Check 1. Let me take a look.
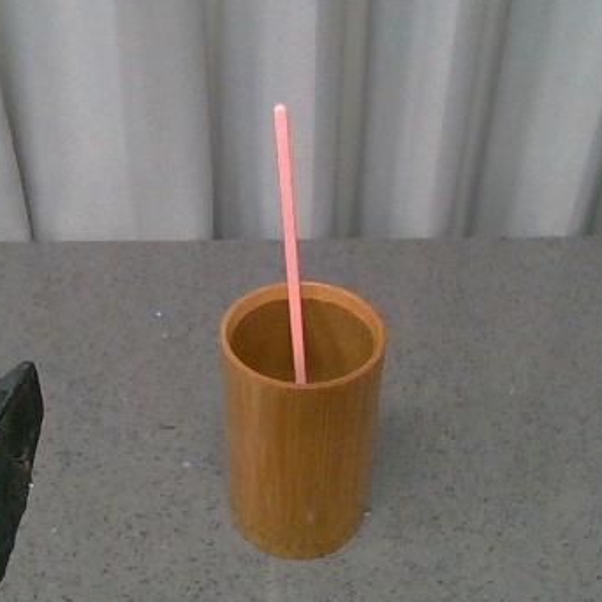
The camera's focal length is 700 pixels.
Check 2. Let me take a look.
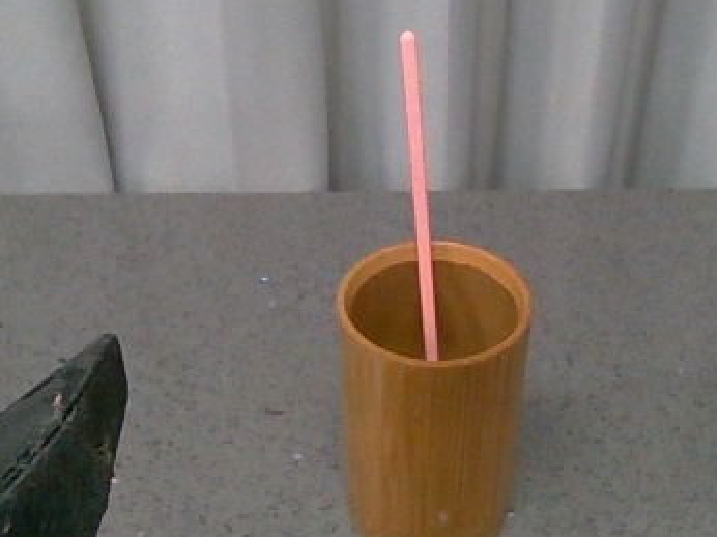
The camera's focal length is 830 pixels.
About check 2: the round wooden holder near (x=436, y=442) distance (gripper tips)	0.257 m
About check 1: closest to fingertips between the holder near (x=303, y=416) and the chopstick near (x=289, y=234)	the holder
